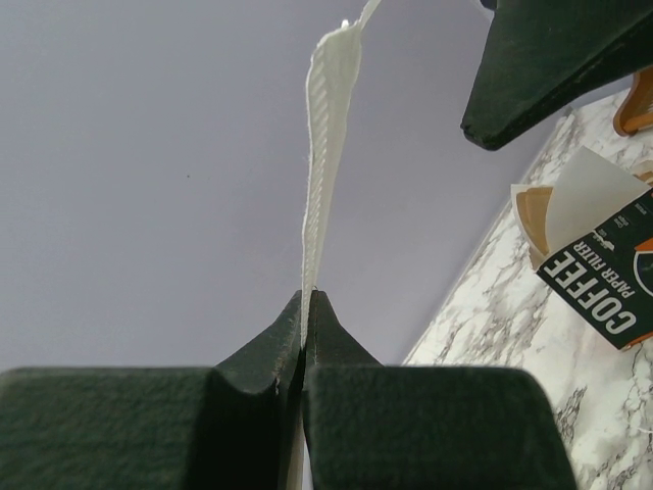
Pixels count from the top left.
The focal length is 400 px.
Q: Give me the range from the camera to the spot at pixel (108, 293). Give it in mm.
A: It's roughly 594 millimetres from the lens.
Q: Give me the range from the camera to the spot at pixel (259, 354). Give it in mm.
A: It's roughly 88 millimetres from the lens.
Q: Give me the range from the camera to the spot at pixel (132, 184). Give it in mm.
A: It's roughly 601 millimetres from the lens.
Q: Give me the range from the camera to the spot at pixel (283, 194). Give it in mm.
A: It's roughly 677 millimetres from the lens.
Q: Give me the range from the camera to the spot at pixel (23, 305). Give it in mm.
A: It's roughly 560 millimetres from the lens.
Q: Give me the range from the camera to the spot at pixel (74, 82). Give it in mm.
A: It's roughly 576 millimetres from the lens.
